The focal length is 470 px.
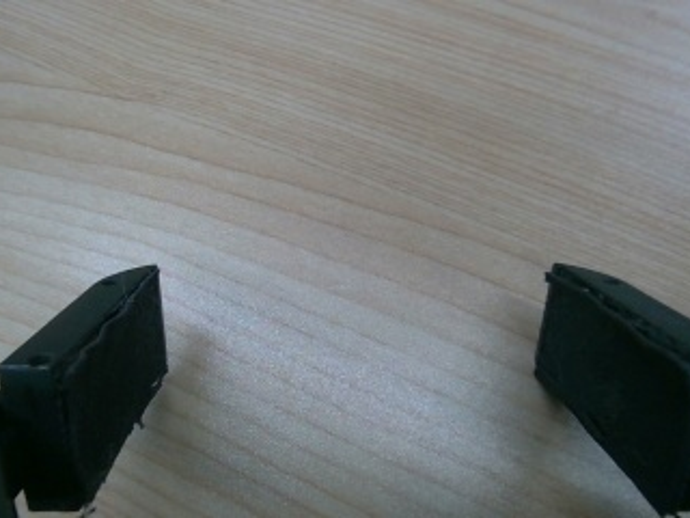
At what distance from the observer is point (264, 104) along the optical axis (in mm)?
135

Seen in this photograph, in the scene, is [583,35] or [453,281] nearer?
[453,281]

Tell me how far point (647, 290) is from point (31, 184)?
15.8 cm

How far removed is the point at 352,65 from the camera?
14.1cm

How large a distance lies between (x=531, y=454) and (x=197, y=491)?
0.220 feet

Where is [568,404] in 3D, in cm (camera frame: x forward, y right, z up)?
(8.2, 3.8, -2.5)

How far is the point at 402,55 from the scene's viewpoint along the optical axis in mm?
143

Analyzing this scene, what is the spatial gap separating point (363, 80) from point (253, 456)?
10.6 cm

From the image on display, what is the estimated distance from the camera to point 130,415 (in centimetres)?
7.2

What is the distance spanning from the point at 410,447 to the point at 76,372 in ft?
0.22

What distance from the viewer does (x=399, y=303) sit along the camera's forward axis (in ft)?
0.36

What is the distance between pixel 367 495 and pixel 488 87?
0.11 metres

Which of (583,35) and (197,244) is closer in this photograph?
(197,244)

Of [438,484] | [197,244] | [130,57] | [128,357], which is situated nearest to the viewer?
[128,357]

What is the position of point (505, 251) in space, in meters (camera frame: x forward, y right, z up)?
(0.115, 0.038, 0.002)

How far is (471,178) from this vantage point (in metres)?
0.12

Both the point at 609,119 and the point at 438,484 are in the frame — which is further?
the point at 609,119

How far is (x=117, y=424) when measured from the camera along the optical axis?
67mm

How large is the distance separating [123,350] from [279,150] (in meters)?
0.07

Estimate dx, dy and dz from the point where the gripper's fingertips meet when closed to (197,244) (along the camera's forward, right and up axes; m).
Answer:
(0.002, -0.038, 0.010)

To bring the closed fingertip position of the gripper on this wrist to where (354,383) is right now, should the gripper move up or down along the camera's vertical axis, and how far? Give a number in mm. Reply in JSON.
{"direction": "down", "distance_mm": 20}

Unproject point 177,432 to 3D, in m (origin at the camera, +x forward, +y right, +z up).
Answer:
(0.096, -0.035, -0.037)

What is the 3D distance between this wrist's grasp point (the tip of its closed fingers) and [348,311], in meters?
0.007

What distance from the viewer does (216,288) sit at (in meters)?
0.11

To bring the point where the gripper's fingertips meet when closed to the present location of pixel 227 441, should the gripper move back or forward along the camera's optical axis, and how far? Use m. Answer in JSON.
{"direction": "back", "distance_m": 0.017}

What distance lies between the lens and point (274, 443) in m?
0.10

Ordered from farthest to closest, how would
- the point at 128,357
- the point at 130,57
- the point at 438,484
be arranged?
the point at 130,57 > the point at 438,484 > the point at 128,357
